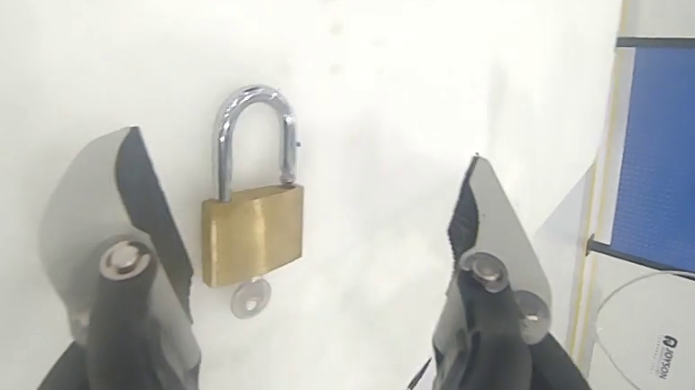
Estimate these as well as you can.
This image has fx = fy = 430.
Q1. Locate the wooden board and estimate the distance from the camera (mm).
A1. I can't spot any wooden board.

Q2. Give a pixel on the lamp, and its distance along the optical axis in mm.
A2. I can't find the lamp in this picture.

